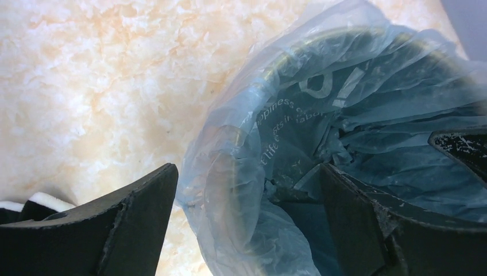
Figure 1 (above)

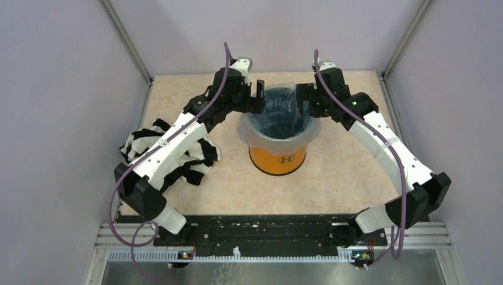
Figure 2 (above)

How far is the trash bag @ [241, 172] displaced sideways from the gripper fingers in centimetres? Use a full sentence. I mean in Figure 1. The left/right displacement of the trash bag @ [241, 172] relative to the tool tip is 0.4 centimetres to the left.
